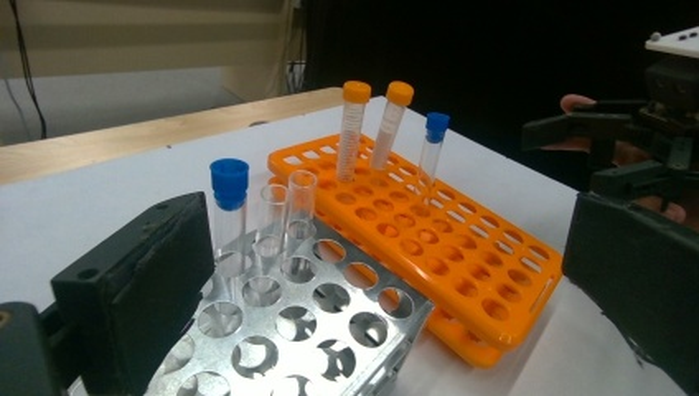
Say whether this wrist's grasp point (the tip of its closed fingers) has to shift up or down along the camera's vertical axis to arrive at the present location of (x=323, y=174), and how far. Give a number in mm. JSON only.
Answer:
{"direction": "up", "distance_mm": 23}

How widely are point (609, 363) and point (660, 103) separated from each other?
0.204m

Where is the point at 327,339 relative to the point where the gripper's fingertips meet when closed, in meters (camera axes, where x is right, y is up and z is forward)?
(-0.019, -0.060, 0.046)

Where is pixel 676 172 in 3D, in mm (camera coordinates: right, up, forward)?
(197, 15, 214)

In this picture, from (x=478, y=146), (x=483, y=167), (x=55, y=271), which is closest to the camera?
(x=55, y=271)

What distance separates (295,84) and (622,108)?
1722mm

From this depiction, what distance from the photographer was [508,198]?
0.440 meters

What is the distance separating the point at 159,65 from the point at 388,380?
164.4 cm

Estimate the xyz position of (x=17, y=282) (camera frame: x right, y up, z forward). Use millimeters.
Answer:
(-212, -54, 227)

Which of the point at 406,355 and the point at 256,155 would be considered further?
the point at 256,155

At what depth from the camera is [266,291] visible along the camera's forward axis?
17.1 centimetres

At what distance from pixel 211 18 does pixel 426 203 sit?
5.112 ft

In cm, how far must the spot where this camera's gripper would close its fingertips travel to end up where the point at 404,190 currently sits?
21.4

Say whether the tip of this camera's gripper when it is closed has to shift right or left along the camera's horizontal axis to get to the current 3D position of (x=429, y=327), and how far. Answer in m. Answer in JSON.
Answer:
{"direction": "right", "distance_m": 0.045}

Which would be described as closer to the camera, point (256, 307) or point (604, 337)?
point (256, 307)

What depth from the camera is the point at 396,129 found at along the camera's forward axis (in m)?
0.312

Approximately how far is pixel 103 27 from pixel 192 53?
340mm

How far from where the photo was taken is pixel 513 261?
0.269m

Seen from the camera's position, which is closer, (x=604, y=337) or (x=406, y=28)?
(x=604, y=337)

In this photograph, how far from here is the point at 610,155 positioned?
12.07 inches

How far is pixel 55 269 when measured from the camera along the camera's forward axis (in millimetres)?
241

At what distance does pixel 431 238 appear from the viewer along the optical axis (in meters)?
0.279

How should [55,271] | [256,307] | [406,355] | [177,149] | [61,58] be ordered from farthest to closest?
[61,58], [177,149], [55,271], [406,355], [256,307]

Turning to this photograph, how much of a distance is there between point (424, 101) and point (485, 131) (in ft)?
0.838

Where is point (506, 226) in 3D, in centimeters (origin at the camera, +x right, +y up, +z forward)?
(13.5, -2.5, 30.6)

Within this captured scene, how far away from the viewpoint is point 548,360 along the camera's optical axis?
262 millimetres

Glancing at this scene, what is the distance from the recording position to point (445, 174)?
1.515ft
